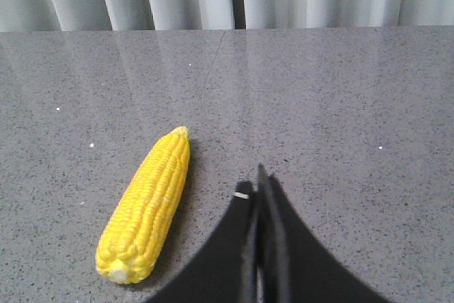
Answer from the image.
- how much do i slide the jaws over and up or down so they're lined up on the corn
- Approximately 0.093 meters left and 0.128 meters down.
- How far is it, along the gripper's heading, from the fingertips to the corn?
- Something like 0.149 meters.
